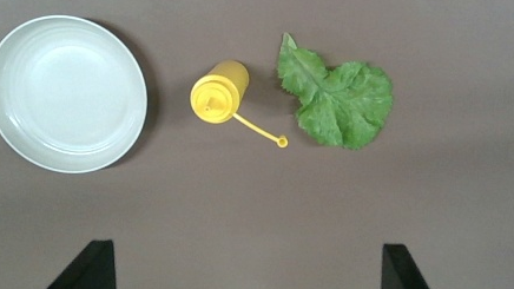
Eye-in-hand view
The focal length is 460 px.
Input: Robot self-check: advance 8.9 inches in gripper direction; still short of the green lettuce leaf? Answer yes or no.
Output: Yes.
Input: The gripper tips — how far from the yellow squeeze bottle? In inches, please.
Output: 10.7
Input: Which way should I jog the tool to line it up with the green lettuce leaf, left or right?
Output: right
